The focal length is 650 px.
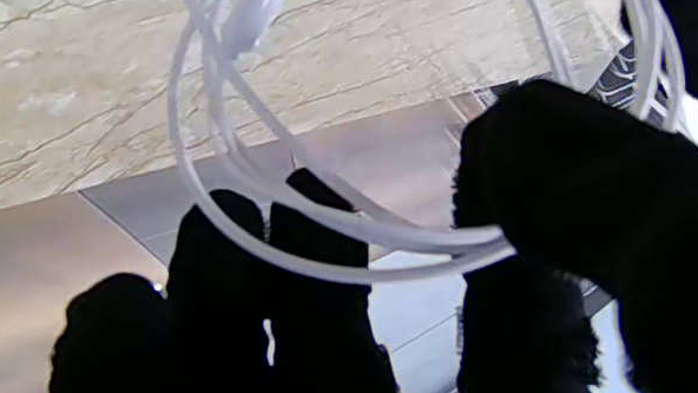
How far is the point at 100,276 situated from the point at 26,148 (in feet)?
0.444

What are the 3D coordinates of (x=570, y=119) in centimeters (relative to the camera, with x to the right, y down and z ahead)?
(2.8, -1.0, 8.1)

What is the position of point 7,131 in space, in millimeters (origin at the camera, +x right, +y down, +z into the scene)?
(-195, -38, 368)

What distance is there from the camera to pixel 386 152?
72.9 centimetres

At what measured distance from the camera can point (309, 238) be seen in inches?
4.13

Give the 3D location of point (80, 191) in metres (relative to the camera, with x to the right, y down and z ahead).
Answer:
(-0.198, -0.004, 0.479)

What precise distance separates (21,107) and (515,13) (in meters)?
0.450

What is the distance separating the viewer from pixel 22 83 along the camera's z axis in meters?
0.339

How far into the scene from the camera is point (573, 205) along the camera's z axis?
0.241 ft

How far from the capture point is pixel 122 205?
1.713 feet

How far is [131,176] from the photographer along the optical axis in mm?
498

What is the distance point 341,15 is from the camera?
44.9 cm

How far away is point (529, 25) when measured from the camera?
676 mm

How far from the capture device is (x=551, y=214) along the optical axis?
2.99 inches
